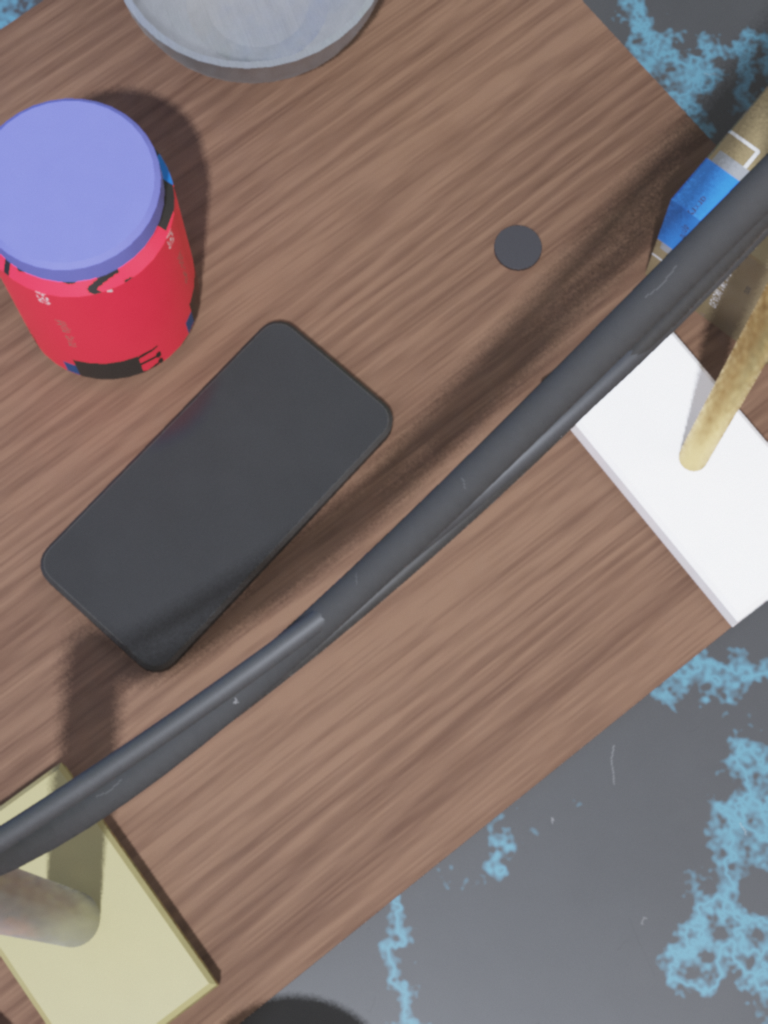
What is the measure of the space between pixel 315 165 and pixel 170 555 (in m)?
0.185

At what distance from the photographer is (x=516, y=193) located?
0.766m

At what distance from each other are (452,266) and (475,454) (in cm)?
29.4

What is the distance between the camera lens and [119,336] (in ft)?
2.280

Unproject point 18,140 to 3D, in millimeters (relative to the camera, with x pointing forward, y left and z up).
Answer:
(647, 133, 135)

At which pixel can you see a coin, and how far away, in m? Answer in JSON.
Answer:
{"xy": [517, 247], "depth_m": 0.757}

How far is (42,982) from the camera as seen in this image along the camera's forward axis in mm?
664

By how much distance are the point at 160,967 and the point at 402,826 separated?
0.106 metres

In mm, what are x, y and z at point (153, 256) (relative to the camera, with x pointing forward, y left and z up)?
(655, 85, 94)

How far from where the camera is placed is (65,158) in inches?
25.38

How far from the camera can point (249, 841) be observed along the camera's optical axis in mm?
692

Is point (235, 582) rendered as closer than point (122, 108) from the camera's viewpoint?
Yes

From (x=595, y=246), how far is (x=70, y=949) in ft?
1.174

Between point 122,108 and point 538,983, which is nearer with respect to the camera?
point 538,983

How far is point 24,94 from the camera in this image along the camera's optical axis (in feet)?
2.556

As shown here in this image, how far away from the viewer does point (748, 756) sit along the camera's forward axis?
70.3 centimetres

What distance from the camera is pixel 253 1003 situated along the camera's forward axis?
676mm

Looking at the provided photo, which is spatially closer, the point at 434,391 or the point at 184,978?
the point at 184,978
